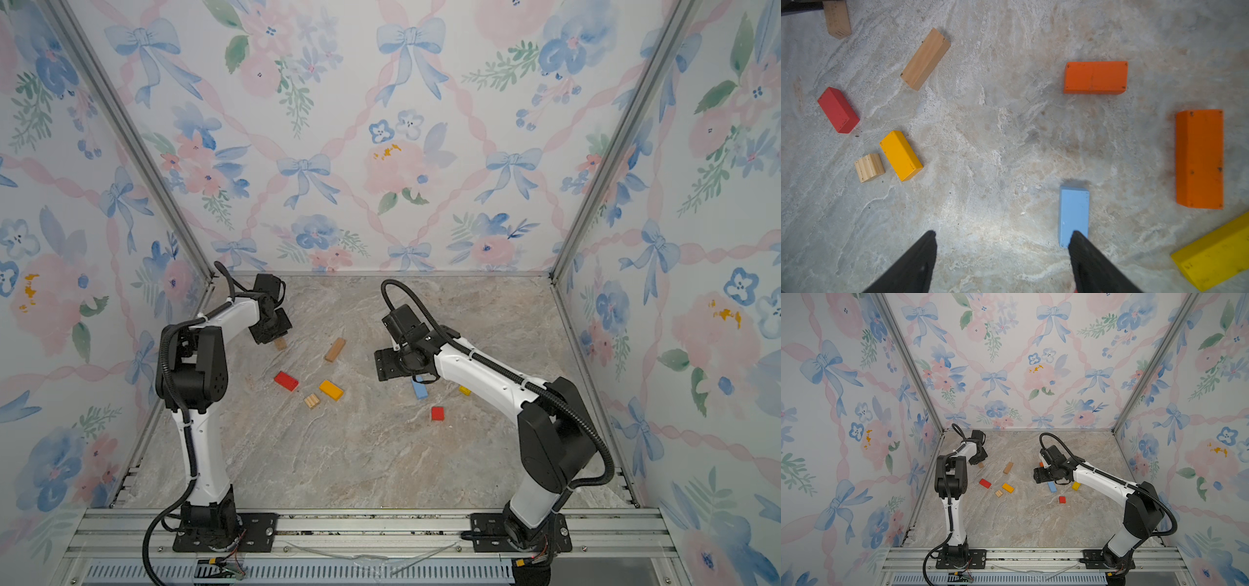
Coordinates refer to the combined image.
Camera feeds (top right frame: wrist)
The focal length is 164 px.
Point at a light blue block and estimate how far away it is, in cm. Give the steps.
Position in the image: (1074, 210)
Edge pixels: (1059, 216), (1088, 218)
Size in the image = √((1088 - 1059)² + (218 - 216)²) = 29 px
Actual size ≈ 3.2 cm
Distance from the camera = focal length × actual size / size in the image = 164 × 3.2 / 29 = 18.1 cm
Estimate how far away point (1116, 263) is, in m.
0.189
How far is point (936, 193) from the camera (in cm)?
22.8
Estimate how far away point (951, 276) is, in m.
0.223
